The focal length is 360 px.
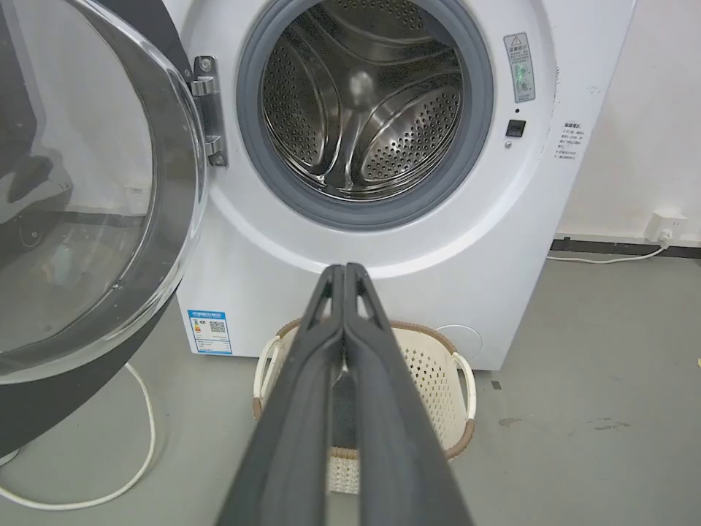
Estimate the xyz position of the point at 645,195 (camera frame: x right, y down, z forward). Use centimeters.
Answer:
(90.2, -20.6, 105.4)

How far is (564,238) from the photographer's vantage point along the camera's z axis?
1.134m

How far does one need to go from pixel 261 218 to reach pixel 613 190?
1.068 metres

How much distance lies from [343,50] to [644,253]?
3.757 ft

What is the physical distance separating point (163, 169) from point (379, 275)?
0.350 meters

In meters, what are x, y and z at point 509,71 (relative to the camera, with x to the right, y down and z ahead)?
(0.198, -0.239, 0.433)

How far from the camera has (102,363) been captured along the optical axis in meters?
0.370

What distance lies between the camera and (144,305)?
12.81 inches

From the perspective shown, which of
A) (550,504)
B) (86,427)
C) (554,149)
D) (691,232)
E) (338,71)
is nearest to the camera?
(554,149)

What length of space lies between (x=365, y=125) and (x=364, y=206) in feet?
1.155

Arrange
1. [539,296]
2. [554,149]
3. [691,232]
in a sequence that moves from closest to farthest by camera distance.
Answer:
[554,149], [539,296], [691,232]

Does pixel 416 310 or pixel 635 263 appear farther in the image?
pixel 635 263

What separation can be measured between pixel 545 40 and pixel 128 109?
454mm

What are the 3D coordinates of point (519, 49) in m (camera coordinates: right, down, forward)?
(0.205, -0.260, 0.418)

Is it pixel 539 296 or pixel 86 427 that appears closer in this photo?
pixel 86 427

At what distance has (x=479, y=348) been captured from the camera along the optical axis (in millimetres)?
666

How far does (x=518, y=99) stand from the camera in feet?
1.476

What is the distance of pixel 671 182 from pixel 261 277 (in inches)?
48.33

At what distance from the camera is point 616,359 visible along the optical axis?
780 millimetres

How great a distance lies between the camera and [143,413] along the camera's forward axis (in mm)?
624

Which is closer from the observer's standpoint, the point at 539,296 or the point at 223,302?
the point at 223,302

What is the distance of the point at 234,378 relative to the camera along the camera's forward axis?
694 mm

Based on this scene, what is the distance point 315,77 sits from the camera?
29.91 inches
